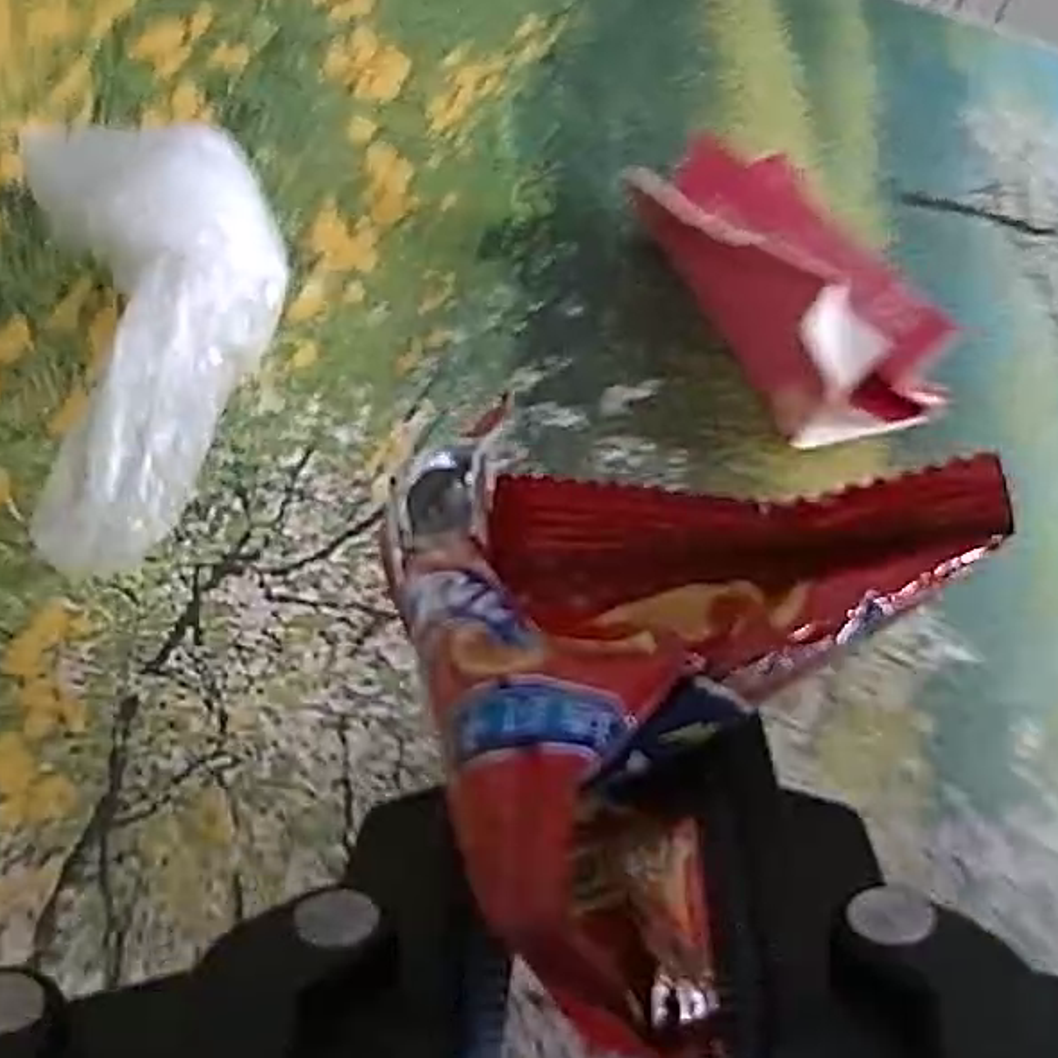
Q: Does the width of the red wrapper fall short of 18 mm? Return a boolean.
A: false
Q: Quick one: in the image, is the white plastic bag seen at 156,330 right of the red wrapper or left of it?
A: left
